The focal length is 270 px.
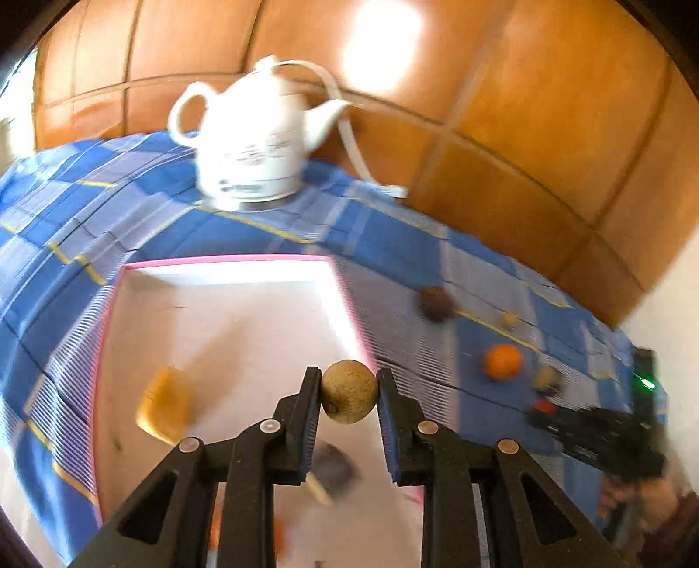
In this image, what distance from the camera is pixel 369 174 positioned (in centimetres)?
43.5

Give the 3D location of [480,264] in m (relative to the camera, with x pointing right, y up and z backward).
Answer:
(0.215, 0.065, -0.394)

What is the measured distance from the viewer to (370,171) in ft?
1.425

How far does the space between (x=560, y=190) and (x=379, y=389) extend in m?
0.520

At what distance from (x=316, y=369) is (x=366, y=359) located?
0.077 meters

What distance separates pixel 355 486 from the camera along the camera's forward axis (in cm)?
14.6

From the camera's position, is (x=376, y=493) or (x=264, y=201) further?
(x=264, y=201)

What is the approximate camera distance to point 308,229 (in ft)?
1.003

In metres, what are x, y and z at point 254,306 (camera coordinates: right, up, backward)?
(-0.077, -0.001, -0.213)

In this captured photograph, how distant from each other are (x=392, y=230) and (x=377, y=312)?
15.9cm

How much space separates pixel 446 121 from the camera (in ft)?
1.119

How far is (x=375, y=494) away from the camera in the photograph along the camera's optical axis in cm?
14.5

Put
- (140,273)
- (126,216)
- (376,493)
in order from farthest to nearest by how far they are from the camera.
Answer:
1. (126,216)
2. (140,273)
3. (376,493)

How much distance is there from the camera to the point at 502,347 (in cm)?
24.0

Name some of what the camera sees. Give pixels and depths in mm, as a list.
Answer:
- grey chunk [334,474]: 123 mm
- round tan fruit [348,396]: 100 mm
- pink-rimmed tray [227,259]: 206 mm

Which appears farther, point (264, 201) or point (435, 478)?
point (264, 201)

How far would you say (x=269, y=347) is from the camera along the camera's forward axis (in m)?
0.195
